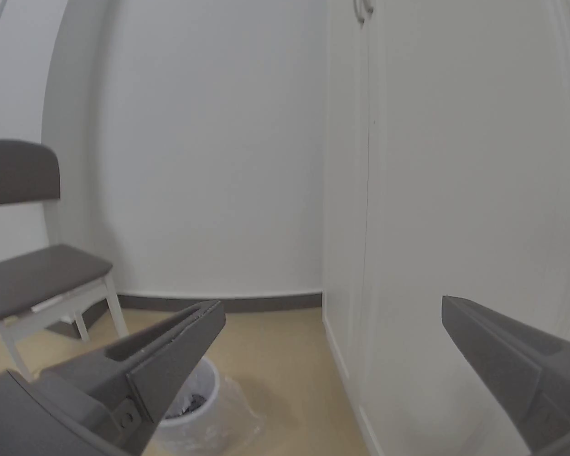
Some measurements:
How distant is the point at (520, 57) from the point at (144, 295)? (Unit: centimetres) around 140.7 centimetres
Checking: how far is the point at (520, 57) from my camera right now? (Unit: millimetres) around 86 millimetres
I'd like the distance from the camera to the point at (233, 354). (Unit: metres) around 0.890 metres
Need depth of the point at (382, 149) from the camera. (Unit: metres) around 0.334 metres
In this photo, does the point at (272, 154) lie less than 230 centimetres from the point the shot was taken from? yes
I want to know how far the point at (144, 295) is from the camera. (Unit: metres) around 1.103 metres
